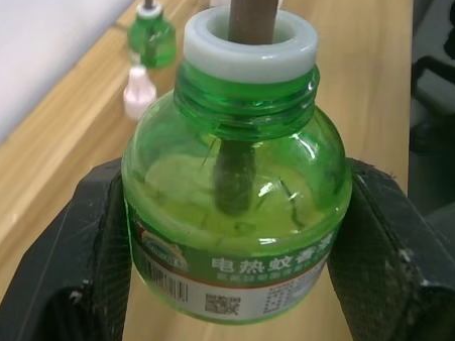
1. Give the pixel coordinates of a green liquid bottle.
<234, 214>
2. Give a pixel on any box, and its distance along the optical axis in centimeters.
I don't see any box in this image.
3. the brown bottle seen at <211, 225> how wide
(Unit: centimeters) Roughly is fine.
I can't tell, because I don't see any brown bottle.
